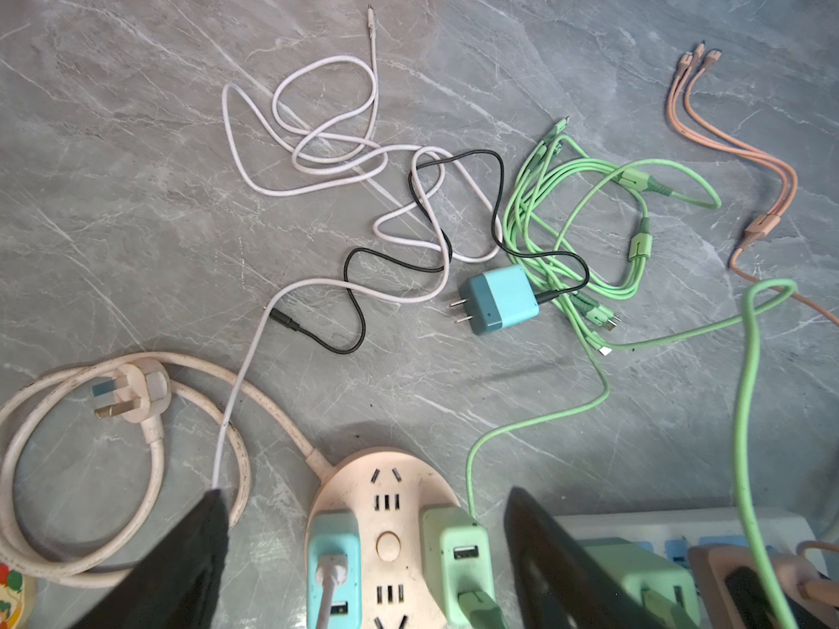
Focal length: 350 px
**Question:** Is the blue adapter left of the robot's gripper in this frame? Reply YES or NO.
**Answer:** YES

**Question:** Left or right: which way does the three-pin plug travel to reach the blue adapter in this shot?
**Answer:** right

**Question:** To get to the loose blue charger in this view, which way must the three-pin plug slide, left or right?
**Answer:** right

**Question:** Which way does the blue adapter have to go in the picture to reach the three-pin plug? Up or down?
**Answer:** up

